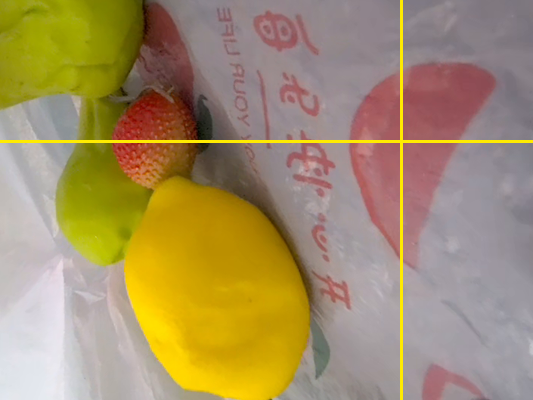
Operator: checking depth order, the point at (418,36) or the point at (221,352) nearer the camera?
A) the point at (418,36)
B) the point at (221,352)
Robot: A)
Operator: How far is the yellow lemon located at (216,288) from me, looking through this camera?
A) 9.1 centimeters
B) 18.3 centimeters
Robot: B)
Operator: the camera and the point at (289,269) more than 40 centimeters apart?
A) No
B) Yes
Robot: A)
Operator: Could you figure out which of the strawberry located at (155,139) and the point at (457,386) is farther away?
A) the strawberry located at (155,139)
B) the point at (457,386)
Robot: A)
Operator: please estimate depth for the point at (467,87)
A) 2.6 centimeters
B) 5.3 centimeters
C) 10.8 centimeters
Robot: C)
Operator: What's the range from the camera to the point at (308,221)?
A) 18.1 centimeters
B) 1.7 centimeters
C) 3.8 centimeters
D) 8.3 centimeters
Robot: A)
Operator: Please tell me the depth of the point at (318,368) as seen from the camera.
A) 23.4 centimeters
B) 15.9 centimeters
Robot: A)
